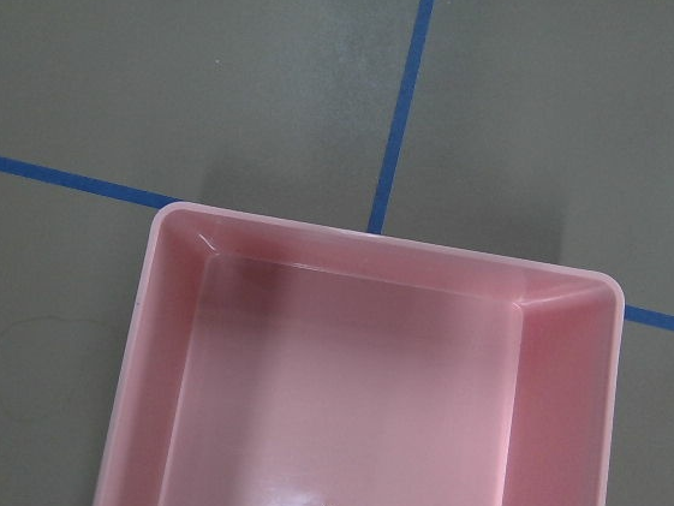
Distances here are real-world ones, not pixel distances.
Question: Next, the distance between the spot at (453, 141) and the spot at (639, 361). Roughly is fine.
Answer: 0.20 m

Question: How far is the spot at (449, 445) from me, looking through this camera? Roughly is fine.
Answer: 0.37 m

Question: What's the camera depth reading for the spot at (638, 384)? Roughly is fine.
Answer: 0.39 m

Question: If I drew a straight line from the spot at (244, 374) to the spot at (510, 188), how long would it be? Roughly is fine.
Answer: 0.23 m

